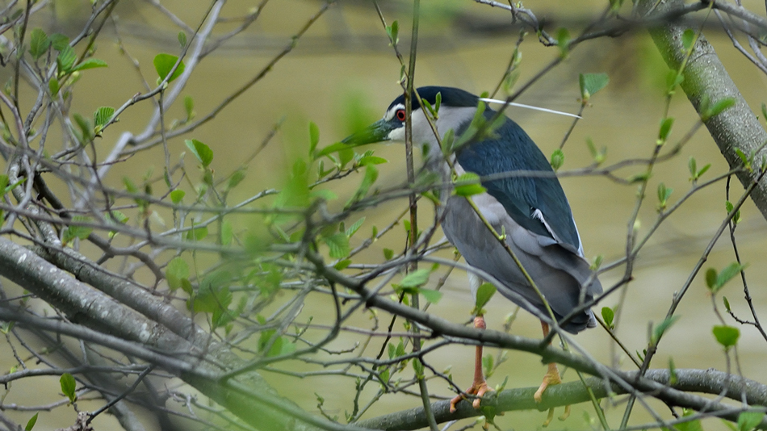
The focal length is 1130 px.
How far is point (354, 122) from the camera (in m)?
0.84
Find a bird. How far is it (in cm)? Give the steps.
Pixel: (505, 210)
Opposite edges: (427, 86), (560, 379)
Apparent size = sqrt((560 - 427)^2 + (379 - 86)^2) = 322 px
Actual size: about 41.0 cm
Distance = focal length * actual size / apparent size = 1130 * 41.0 / 322 = 143.9 cm
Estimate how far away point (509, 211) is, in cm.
143.5
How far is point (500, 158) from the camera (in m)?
1.48
